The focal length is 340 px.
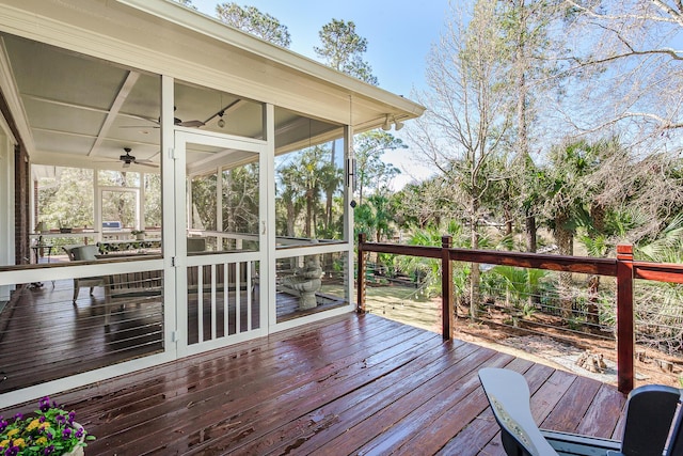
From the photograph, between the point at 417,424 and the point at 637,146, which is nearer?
the point at 417,424

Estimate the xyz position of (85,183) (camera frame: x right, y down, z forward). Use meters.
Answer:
(-6.29, -1.10, 8.42)

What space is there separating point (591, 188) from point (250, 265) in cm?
571

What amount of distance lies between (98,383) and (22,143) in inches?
209

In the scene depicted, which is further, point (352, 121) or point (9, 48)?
point (352, 121)

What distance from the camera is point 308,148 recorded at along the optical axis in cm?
431

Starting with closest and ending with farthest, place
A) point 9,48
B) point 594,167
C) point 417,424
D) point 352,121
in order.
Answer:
point 417,424
point 9,48
point 352,121
point 594,167

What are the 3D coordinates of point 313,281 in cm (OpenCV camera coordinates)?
(-35, 67, 429)

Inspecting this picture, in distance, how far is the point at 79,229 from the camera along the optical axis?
8133mm

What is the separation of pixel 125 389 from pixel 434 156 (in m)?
6.70

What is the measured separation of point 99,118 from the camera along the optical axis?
4.98 meters

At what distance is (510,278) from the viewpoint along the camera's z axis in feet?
19.1

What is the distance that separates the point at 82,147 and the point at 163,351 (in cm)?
611

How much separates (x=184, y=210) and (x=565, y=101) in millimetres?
6447

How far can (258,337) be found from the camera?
142 inches

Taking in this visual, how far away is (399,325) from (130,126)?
4.83m

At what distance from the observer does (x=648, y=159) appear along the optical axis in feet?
15.6

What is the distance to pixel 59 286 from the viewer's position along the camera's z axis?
5930 mm

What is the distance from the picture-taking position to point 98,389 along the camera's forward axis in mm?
2553

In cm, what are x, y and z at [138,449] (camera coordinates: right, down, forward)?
(-111, 121, 187)

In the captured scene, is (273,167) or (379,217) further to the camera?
(379,217)

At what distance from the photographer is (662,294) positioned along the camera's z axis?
427 centimetres

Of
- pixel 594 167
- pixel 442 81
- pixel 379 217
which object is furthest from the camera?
pixel 379 217
